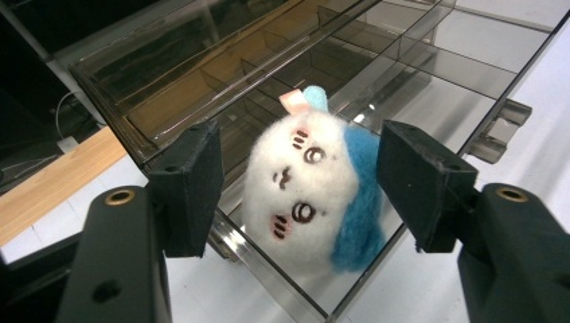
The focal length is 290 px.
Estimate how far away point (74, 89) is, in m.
1.265
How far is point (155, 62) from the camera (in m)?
0.217
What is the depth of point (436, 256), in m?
0.172
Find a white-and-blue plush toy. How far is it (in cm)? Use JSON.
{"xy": [311, 203], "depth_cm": 9.9}
